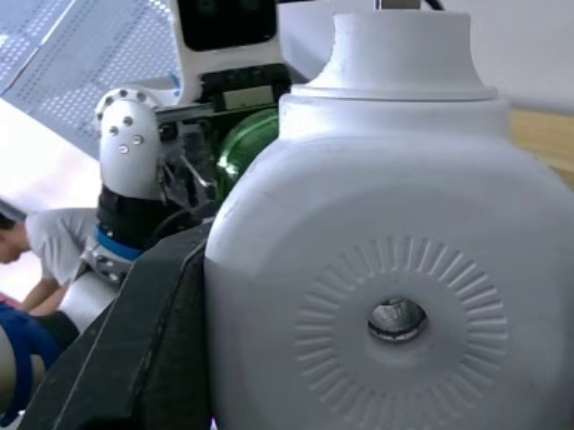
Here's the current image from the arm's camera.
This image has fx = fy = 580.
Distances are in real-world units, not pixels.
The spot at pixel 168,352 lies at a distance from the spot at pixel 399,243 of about 33mm.
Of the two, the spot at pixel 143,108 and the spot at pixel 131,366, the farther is the spot at pixel 143,108.
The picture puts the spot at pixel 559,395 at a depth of 81mm.
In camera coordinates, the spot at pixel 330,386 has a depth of 85mm.
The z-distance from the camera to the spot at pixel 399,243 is 80mm.
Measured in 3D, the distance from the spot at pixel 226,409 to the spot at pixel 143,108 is 272mm.
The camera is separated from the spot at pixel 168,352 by 71mm.
